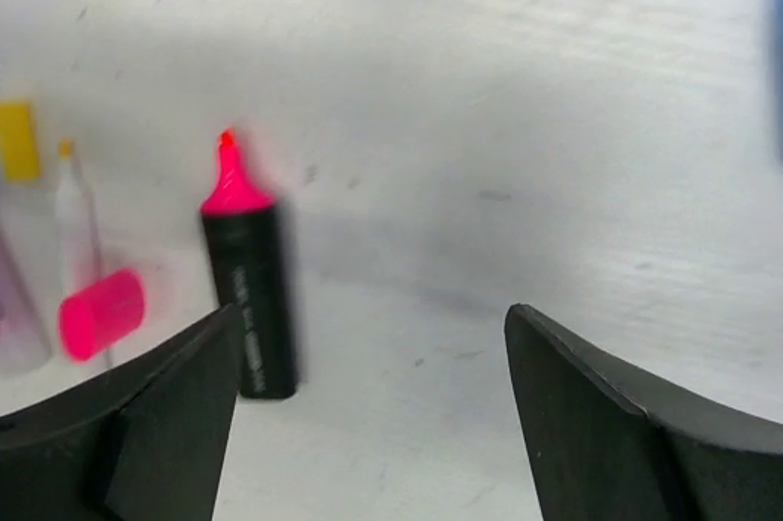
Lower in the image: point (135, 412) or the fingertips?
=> point (135, 412)
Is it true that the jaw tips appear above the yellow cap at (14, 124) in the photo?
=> no
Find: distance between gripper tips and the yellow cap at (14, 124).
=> approx. 16.1 cm
